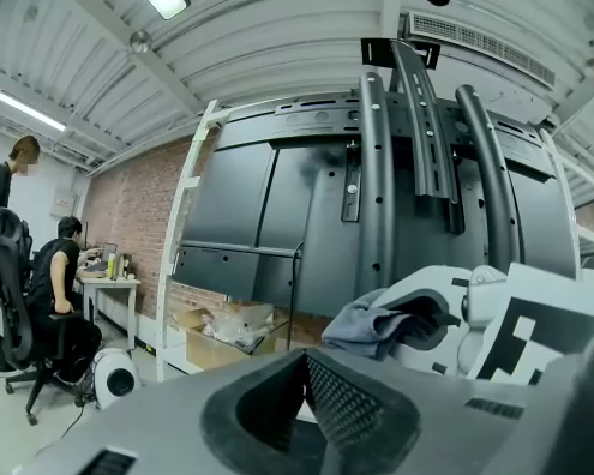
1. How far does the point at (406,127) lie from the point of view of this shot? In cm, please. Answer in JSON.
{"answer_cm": 30.1}
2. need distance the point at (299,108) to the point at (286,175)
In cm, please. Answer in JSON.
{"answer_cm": 16.4}
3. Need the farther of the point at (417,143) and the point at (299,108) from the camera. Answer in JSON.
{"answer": "point at (299,108)"}
